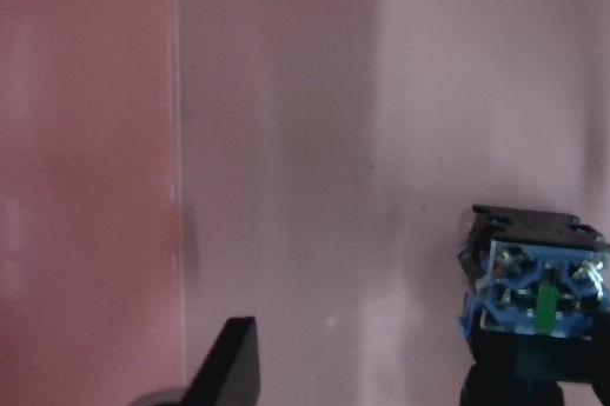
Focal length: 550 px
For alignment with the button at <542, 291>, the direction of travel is right.
